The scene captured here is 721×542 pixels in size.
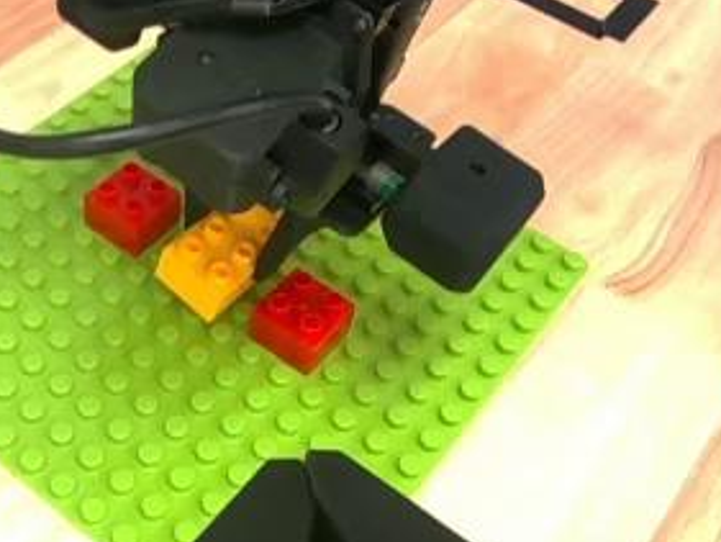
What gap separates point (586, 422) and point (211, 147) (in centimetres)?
22.1

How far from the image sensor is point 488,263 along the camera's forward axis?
34.1 cm

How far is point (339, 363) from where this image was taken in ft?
1.404

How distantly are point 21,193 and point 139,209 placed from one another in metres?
0.068

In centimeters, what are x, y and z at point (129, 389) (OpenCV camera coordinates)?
(-9.4, 4.8, 40.0)

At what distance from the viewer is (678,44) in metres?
0.630

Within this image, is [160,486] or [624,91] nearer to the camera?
[160,486]

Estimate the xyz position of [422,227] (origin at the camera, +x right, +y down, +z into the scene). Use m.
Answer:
(0.019, -0.014, 0.337)

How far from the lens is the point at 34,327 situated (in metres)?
0.409

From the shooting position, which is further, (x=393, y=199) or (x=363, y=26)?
(x=393, y=199)

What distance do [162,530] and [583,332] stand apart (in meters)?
0.211

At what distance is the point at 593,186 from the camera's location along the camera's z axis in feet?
1.750

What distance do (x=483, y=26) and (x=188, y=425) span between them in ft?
1.077

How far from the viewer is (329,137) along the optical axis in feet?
1.016

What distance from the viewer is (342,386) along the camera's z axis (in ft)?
1.380

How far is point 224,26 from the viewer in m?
0.311

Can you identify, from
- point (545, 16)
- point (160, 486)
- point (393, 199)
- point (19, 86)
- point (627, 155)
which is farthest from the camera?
point (545, 16)

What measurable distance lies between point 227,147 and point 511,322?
0.209 meters

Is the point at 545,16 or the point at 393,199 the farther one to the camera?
the point at 545,16

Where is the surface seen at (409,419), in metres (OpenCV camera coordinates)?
(0.019, 0.060, 0.412)

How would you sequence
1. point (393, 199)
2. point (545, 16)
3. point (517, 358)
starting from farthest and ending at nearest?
point (545, 16), point (517, 358), point (393, 199)

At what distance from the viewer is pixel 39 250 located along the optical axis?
440 mm

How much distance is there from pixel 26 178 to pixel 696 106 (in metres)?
0.366
